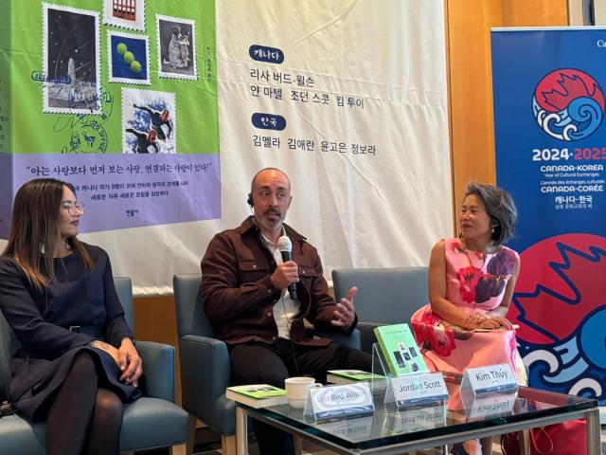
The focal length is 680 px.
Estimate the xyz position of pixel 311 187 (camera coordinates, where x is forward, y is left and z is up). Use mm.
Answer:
(3680, -43, 217)

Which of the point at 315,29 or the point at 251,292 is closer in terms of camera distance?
the point at 251,292

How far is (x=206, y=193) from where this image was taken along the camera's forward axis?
11.0ft

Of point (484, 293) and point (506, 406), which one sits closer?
point (506, 406)

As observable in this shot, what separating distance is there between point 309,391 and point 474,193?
1549 millimetres

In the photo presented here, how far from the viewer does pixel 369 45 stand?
154 inches

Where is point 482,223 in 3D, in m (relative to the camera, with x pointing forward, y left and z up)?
(2.97, -0.78, 0.02)

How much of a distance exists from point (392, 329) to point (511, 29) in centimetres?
237

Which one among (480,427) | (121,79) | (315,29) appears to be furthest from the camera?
(315,29)

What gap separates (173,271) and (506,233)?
1.54m

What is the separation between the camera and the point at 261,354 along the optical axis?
2660 millimetres

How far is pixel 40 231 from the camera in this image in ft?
8.20

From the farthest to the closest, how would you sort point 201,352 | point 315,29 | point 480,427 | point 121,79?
point 315,29 > point 121,79 > point 201,352 > point 480,427

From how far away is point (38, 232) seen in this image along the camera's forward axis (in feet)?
8.18

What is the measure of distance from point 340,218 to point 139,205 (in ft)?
3.70

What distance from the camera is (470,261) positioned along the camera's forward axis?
2965 millimetres

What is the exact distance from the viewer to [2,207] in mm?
2820

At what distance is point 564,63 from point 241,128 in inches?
72.6

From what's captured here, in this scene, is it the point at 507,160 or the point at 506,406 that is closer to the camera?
the point at 506,406

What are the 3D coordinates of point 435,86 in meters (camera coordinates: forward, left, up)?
(4.12, -0.80, 0.85)

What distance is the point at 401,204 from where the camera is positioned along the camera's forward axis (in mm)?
3941

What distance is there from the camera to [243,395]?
202cm

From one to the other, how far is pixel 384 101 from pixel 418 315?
147 centimetres
